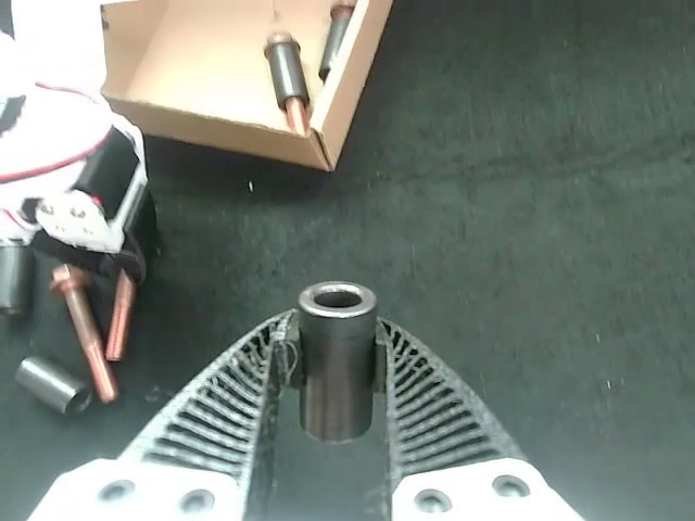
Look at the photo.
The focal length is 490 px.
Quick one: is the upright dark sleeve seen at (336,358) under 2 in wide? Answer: yes
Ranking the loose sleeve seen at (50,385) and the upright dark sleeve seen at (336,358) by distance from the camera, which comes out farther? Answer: the loose sleeve
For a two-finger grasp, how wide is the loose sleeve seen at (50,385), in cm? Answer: 2 cm
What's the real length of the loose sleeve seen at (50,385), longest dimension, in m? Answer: 0.04 m
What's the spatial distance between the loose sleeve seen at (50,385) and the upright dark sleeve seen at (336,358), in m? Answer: 0.19 m
